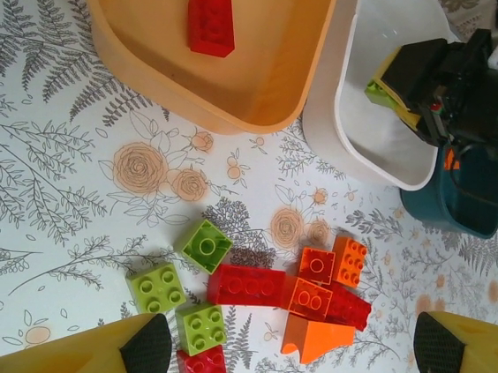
The orange tray at (252, 91) to the left of the fingertips? (yes/no)
Answer:
Yes
how far and which way, in camera directions (left/right, up/down, forward/back), is the orange tray at (252, 91) from the red lego at (203, 369)? Answer in millimeters.
Answer:
Right: 31 millimeters / up: 231 millimeters / forward: 61 millimeters
